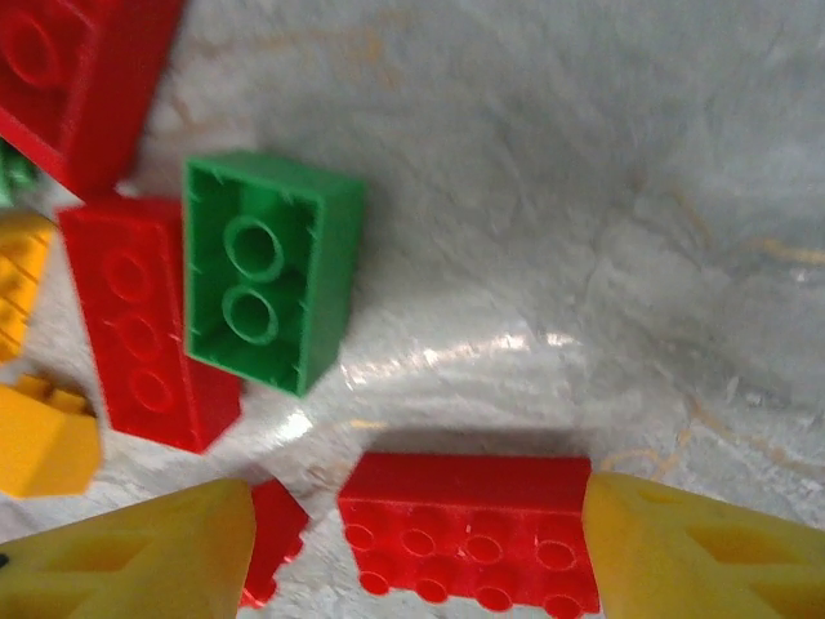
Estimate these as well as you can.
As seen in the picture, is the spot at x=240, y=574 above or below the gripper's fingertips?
below
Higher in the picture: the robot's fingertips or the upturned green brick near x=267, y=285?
the upturned green brick near x=267, y=285
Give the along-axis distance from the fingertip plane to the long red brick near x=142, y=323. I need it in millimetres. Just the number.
43
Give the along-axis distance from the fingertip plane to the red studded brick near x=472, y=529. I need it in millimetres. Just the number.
14
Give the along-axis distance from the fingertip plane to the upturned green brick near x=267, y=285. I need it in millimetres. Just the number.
34
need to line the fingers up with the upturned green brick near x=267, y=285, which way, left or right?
left
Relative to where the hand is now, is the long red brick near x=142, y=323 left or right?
left
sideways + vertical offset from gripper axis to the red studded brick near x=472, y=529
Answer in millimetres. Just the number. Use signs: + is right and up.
[+13, -24]
